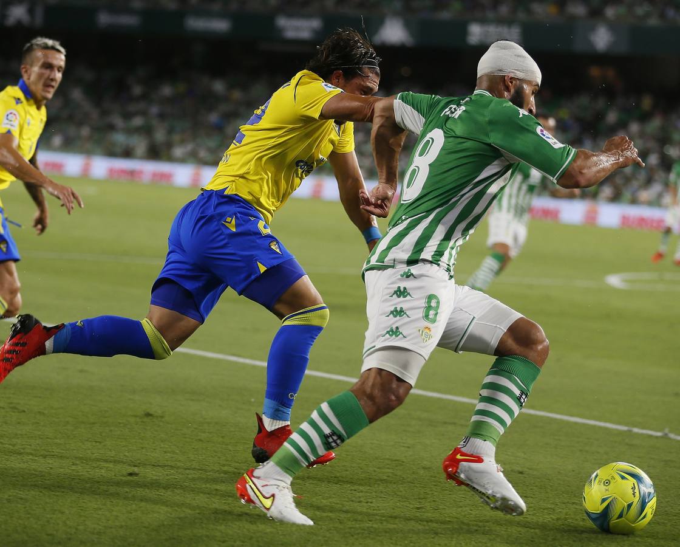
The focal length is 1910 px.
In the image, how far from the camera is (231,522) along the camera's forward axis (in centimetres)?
781

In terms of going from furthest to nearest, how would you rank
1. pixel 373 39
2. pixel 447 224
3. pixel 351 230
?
pixel 373 39 → pixel 351 230 → pixel 447 224

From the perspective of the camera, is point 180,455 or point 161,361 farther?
point 161,361

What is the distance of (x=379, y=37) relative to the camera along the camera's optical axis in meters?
70.9

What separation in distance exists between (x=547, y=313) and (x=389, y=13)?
50520mm

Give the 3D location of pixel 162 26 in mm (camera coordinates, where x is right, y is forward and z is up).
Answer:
(-7422, 79875, 10315)

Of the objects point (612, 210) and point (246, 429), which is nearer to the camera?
point (246, 429)

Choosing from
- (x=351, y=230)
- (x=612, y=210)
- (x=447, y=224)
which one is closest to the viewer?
(x=447, y=224)

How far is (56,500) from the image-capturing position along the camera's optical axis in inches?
315

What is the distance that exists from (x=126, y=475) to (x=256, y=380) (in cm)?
501

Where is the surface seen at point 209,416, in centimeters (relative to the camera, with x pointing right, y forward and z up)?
(-79, 1156, -86)

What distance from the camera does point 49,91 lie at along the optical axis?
47.9ft

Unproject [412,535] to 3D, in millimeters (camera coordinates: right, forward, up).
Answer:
(295, 7766, -1062)

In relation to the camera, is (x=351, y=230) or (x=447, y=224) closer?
(x=447, y=224)

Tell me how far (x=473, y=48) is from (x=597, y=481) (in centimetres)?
6984

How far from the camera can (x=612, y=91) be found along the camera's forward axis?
74.6m

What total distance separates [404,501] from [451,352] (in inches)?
335

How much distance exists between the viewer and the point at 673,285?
29687mm

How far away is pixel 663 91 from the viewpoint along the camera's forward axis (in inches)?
2857

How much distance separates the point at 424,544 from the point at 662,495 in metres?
2.28

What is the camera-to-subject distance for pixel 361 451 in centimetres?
1041

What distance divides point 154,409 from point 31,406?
78 centimetres

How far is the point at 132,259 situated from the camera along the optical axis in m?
27.5
